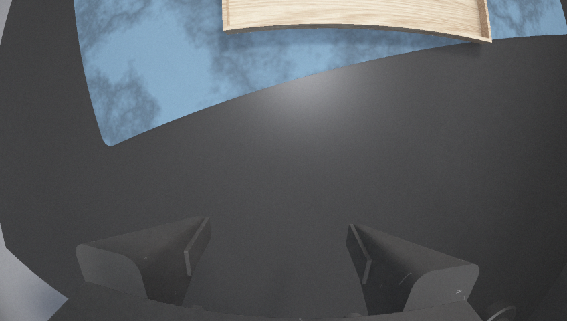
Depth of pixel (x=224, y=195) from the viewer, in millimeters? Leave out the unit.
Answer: 196
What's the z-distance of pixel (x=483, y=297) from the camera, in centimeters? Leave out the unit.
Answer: 23.1
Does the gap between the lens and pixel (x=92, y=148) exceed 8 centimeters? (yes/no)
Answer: yes
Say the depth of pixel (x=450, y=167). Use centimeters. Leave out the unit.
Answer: 18.8
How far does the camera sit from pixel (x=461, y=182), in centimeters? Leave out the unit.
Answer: 19.2
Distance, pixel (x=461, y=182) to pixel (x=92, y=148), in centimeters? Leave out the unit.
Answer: 33.3
